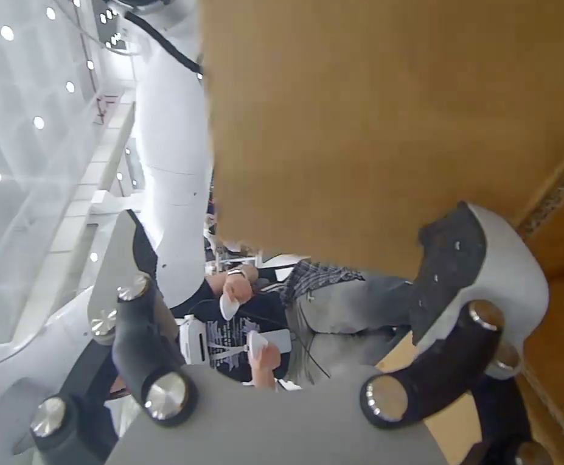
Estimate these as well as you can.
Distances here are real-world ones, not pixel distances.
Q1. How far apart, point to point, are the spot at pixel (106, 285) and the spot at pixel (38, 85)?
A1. 251.8 inches

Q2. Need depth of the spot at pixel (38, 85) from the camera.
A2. 175.4 inches

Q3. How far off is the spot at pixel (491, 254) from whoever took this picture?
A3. 2.9 inches

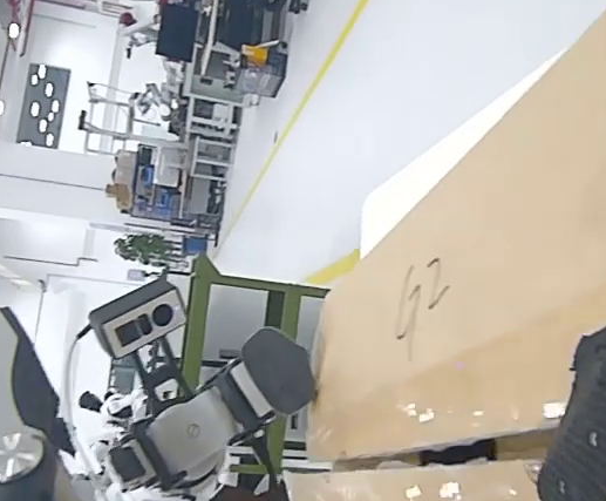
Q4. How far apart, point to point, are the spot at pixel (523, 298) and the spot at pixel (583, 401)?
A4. 4.0 inches

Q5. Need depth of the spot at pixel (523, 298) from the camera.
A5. 7.2 inches

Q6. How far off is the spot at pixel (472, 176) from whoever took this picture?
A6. 8.9 inches

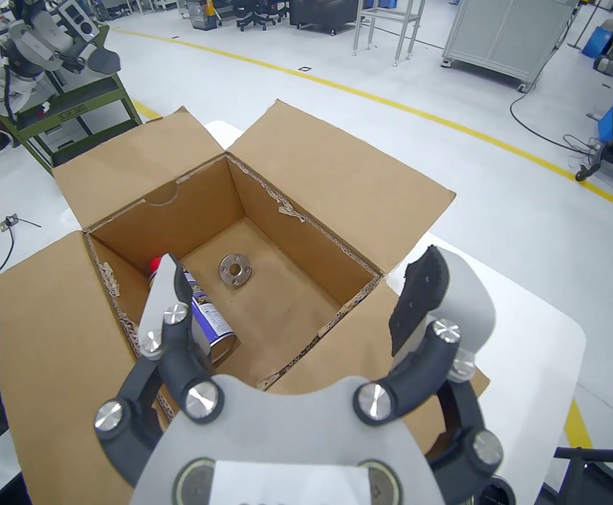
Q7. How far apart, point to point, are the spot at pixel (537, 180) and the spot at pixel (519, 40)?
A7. 65.6 inches

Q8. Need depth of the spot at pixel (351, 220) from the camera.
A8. 10.4 inches

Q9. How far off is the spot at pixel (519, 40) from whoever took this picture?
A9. 73.1 inches

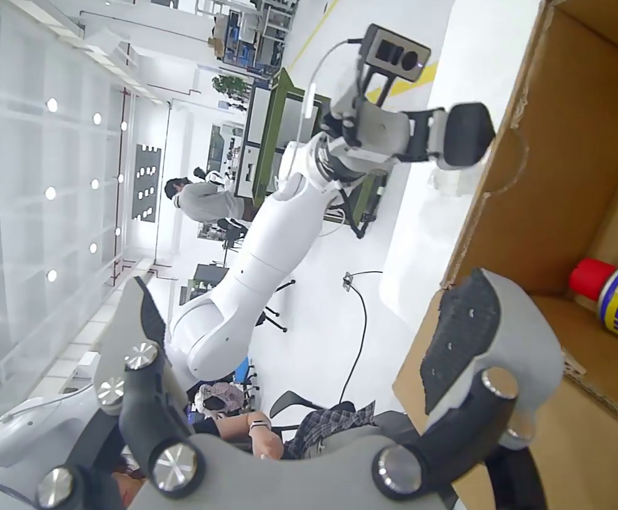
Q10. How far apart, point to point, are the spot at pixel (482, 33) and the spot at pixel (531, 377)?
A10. 22.5 inches

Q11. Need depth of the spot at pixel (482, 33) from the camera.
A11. 17.6 inches

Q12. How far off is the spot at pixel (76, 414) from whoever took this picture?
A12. 13.9 inches

